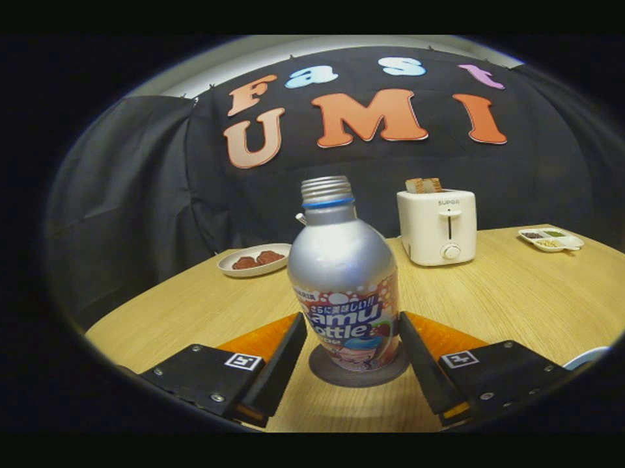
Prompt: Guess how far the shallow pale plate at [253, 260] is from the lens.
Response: About 23.5 inches

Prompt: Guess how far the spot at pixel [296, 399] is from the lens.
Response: About 5.5 inches

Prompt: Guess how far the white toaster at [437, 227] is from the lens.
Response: About 13.9 inches

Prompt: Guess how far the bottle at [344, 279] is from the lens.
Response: About 4.0 inches

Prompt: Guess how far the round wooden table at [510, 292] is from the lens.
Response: About 8.2 inches

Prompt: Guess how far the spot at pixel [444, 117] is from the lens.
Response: About 21.9 inches

